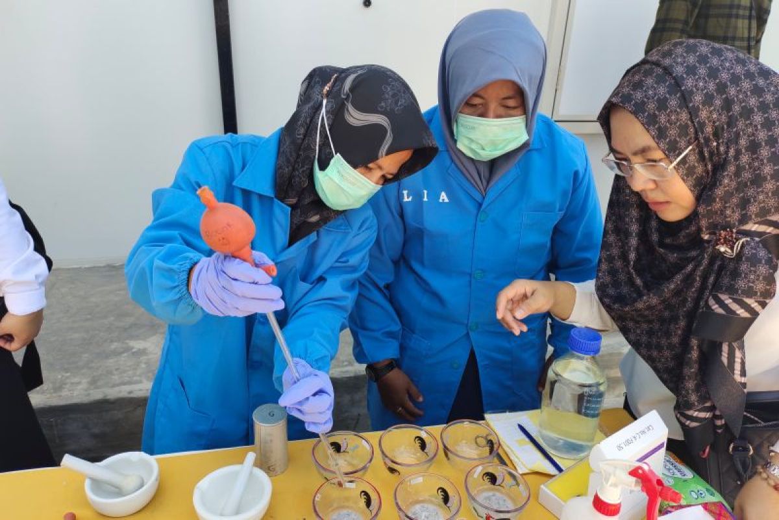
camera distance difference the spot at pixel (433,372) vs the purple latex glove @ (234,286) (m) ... 0.53
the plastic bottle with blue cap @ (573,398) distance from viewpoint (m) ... 1.23
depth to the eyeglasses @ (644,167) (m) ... 1.11
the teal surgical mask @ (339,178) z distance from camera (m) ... 1.20
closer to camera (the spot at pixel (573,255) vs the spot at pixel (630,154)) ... spot at pixel (630,154)
